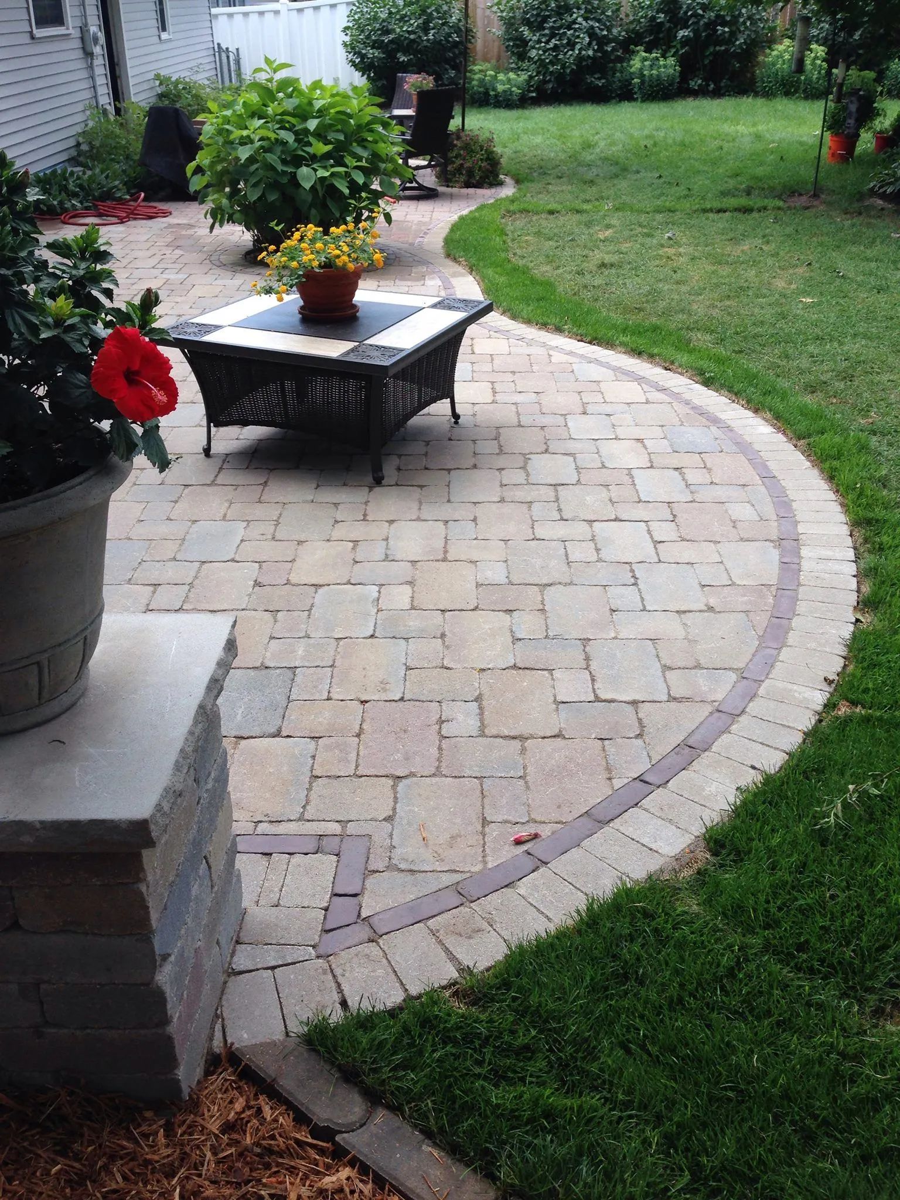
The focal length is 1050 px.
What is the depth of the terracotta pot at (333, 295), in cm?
480.5
